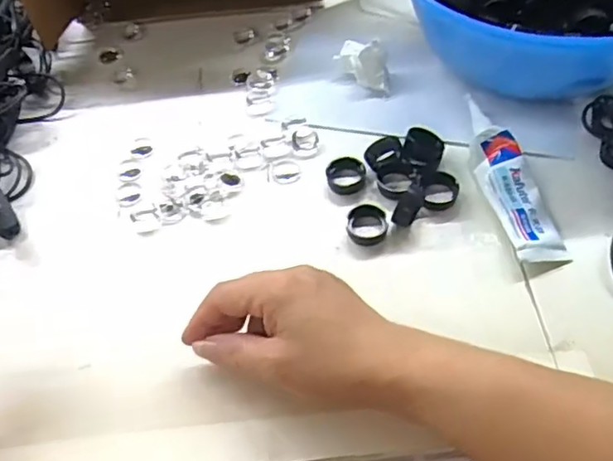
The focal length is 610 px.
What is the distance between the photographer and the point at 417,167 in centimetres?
43.6

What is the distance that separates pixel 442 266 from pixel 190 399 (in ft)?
0.585

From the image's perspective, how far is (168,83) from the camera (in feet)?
1.741

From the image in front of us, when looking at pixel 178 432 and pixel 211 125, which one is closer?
pixel 178 432

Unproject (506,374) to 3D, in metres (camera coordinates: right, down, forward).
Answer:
(0.099, 0.071, 0.301)

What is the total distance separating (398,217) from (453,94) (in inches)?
5.33

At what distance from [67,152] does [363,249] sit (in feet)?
0.839

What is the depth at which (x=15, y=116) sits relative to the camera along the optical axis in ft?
1.648

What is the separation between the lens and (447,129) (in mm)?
458

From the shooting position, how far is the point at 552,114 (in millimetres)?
458

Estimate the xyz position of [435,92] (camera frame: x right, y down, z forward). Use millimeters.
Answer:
(104, -111, 488)

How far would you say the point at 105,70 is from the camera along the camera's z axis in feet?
1.800

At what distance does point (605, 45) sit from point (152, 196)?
335 mm

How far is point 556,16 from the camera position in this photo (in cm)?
49.8

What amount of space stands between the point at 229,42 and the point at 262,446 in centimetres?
37.0

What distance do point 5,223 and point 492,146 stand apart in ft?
1.164

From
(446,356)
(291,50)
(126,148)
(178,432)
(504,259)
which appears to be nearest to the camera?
(446,356)

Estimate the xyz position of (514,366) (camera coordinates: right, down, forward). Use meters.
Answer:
(0.105, 0.069, 0.307)

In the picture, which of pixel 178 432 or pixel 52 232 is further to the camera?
pixel 52 232

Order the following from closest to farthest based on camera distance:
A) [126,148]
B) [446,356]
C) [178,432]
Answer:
1. [446,356]
2. [178,432]
3. [126,148]

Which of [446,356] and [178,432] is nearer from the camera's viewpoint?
[446,356]

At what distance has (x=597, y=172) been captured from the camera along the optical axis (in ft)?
1.386

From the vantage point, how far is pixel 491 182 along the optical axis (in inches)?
16.66
